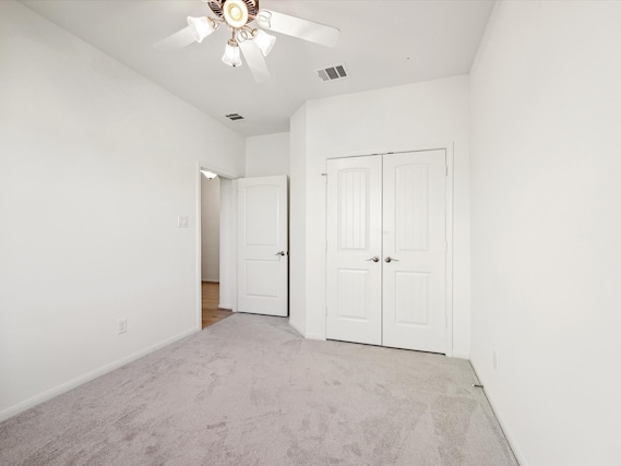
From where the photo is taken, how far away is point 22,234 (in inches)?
75.3

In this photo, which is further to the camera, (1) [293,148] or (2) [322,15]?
(1) [293,148]

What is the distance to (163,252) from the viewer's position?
3024 millimetres

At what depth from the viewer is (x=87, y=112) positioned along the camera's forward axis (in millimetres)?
2316

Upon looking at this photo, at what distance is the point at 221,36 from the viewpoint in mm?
2203

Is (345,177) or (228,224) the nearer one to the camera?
(345,177)

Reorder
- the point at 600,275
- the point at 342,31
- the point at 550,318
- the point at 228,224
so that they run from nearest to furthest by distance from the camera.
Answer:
1. the point at 600,275
2. the point at 550,318
3. the point at 342,31
4. the point at 228,224

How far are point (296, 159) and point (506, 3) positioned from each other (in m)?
2.35

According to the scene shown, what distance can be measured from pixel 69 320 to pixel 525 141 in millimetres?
3237

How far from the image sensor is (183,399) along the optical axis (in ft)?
6.68

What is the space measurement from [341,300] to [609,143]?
262 cm

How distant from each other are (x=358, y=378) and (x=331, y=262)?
1236 millimetres

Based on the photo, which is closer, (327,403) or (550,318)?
(550,318)

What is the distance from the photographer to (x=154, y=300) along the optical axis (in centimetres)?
292

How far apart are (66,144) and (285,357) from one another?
8.40 ft

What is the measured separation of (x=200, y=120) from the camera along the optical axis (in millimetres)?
3522

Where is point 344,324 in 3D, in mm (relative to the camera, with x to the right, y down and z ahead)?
(382, 1028, 3139)

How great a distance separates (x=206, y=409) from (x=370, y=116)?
3.03 m

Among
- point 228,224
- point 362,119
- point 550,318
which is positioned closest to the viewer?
point 550,318

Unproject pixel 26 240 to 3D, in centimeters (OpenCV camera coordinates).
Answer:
(-194, 5, 193)

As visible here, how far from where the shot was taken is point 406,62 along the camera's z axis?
2.53 meters

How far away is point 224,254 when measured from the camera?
4.47 meters

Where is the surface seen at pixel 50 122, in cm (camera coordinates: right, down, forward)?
(-190, -81, 207)
